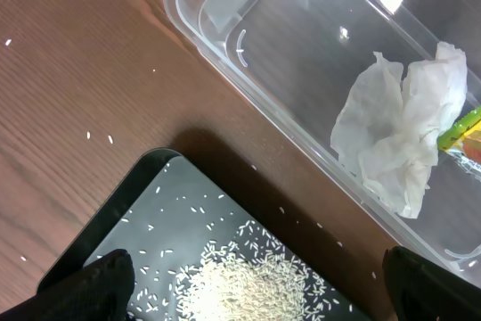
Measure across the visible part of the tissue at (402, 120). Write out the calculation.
Real size ≈ 7.4 cm
Opposite edges: (348, 98), (439, 135)
Apparent size = √((439 - 348)² + (135 - 98)²) = 98 px
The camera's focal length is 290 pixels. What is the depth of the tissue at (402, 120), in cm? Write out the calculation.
Distance = focal length · real size / apparent size = 290 · 7.4 / 98 = 21.9 cm
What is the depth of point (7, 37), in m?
0.269
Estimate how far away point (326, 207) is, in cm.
26.3
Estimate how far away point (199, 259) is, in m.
0.272
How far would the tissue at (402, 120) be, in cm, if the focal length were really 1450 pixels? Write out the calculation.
Distance = focal length · real size / apparent size = 1450 · 7.4 / 98 = 109.5 cm
